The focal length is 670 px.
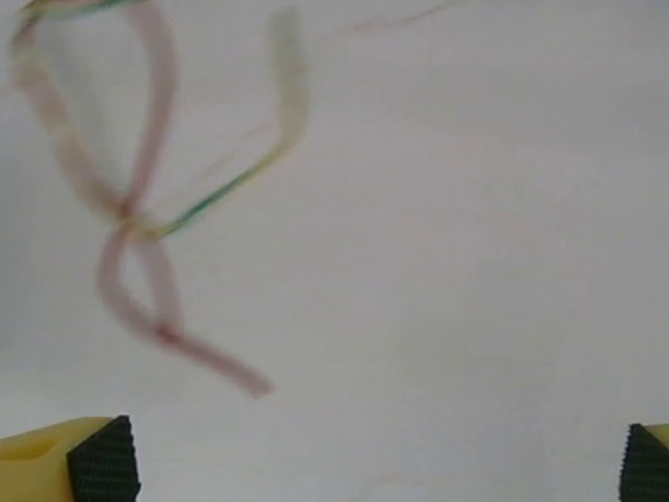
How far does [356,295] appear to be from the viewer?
12.17 inches

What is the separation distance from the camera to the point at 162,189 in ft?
1.09

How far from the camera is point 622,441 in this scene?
280mm

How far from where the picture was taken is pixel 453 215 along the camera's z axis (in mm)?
301

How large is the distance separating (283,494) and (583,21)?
0.26 m

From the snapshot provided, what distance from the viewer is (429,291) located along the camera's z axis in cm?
30.2

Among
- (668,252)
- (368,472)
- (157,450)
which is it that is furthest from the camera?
(157,450)

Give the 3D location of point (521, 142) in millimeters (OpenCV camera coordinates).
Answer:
(84, -49, 295)

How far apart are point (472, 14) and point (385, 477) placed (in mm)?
215

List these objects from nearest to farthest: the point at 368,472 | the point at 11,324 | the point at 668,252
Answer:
the point at 668,252 → the point at 368,472 → the point at 11,324

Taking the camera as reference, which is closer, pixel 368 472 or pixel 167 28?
pixel 368 472

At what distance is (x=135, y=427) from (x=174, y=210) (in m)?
0.11

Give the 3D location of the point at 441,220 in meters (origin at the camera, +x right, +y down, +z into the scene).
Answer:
(0.049, -0.014, 0.302)

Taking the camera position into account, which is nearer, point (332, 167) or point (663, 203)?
point (663, 203)

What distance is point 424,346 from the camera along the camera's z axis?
0.988 ft

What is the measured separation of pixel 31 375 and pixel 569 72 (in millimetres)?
298

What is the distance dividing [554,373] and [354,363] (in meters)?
0.09

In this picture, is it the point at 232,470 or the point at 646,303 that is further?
the point at 232,470

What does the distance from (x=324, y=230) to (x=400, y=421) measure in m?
0.09

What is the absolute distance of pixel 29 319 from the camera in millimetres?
346

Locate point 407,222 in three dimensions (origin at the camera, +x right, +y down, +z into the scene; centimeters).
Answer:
(3.4, -1.3, 30.5)

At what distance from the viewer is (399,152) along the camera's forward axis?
30.7cm

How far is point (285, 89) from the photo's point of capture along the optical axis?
12.66 inches
